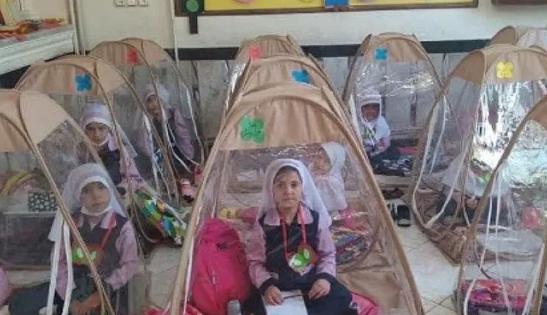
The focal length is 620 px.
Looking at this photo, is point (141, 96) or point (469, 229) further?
point (141, 96)

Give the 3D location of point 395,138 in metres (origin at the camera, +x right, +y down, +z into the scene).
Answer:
(0.74, -0.12, 3.74)

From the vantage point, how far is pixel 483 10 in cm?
399

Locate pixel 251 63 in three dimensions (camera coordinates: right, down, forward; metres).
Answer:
(-0.10, -0.44, 2.94)

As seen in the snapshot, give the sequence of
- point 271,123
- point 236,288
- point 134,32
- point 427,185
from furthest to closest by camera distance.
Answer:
point 134,32
point 427,185
point 236,288
point 271,123

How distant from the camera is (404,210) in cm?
309

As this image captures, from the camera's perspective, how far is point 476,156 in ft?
9.15

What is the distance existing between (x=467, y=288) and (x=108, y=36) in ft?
9.57

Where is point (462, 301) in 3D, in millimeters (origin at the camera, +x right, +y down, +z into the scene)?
(667, 510, 2149)

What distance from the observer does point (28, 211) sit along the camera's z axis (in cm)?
225

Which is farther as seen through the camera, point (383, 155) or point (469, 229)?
point (383, 155)

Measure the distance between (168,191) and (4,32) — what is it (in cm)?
115

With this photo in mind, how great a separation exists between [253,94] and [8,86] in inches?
75.6

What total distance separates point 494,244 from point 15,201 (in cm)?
168

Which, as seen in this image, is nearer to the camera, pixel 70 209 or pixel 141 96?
pixel 70 209

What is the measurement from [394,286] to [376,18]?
93.0 inches

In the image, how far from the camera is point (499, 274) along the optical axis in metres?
2.02

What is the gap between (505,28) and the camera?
12.2ft

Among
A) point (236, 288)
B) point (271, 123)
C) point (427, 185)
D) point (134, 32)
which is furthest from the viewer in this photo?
point (134, 32)

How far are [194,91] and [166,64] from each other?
343 millimetres

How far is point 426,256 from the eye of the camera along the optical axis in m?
2.64

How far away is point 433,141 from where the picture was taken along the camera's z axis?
3125 mm

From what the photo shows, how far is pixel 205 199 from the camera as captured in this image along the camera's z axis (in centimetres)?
207
